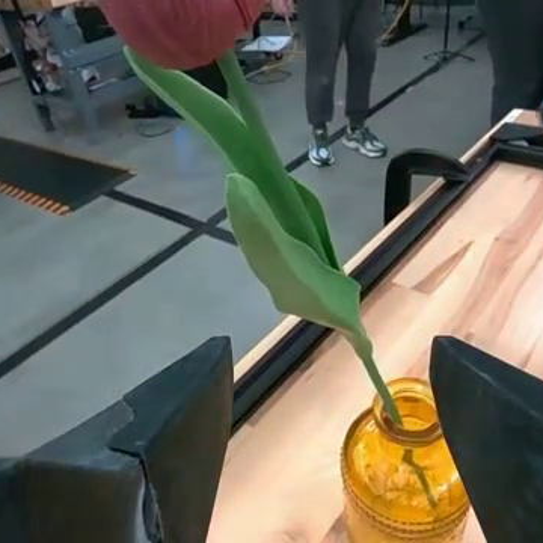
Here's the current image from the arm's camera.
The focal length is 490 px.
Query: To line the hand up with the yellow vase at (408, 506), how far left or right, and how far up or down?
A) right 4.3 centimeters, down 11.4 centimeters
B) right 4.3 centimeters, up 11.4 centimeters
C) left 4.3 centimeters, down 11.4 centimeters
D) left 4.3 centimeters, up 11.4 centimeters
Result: A
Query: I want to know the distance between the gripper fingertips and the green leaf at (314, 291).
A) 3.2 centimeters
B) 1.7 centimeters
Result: A
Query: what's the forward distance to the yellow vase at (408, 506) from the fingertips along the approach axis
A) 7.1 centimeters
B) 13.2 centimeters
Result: A
